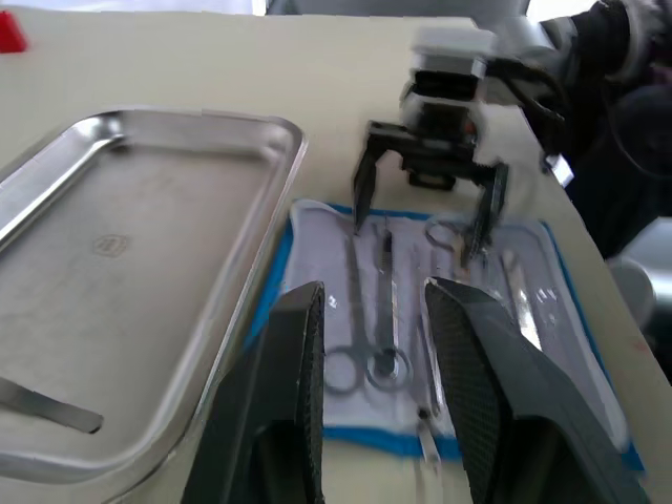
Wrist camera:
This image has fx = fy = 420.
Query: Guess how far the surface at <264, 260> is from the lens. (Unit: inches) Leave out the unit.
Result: 10.7
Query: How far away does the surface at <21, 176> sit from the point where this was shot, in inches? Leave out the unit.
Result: 12.2
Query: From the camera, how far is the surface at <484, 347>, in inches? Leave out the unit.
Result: 2.6
